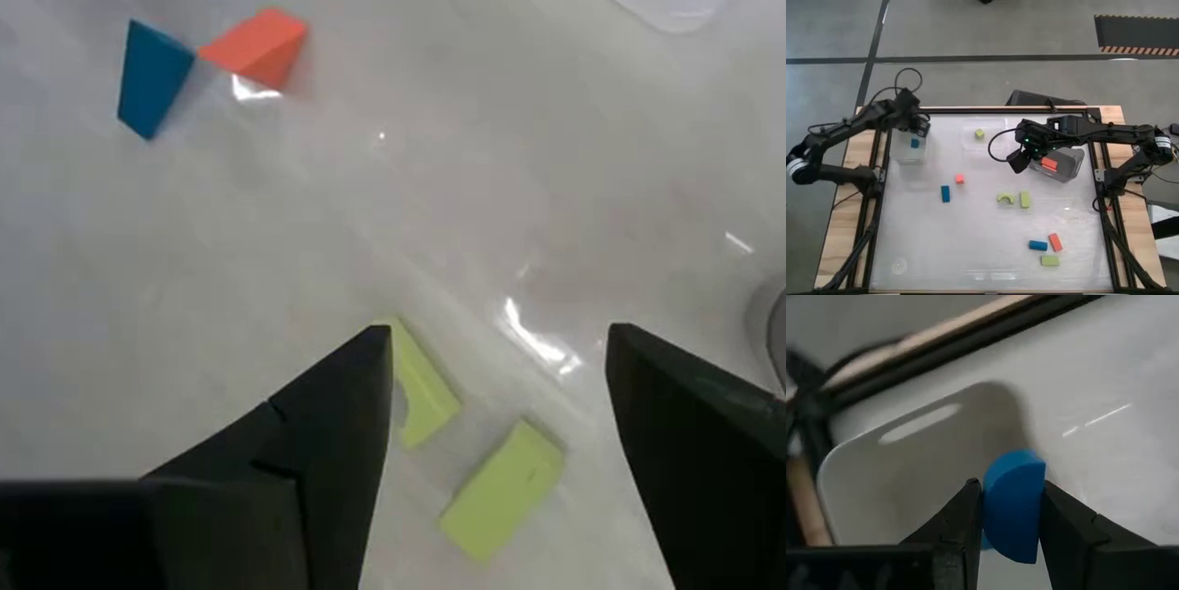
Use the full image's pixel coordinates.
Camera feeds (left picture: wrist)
Up or down from the gripper's aim in the wrist cam: how far to the green arch at pixel (419, 388)?
a) up: 11 cm b) down: 11 cm
-> b)
what's the forward distance to the green arch at pixel (419, 388) from the fingertips along the tool axis
a) 31 cm b) 15 cm c) 64 cm d) 132 cm
-> b)
I want to know the distance between the gripper fingertips and the green brick at pixel (502, 486).
a) 19 cm b) 146 cm c) 38 cm d) 75 cm
-> a)
teleop check: sideways distance from claw to the green arch at pixel (419, 388)?
a) left: 3 cm b) right: 3 cm
-> a)
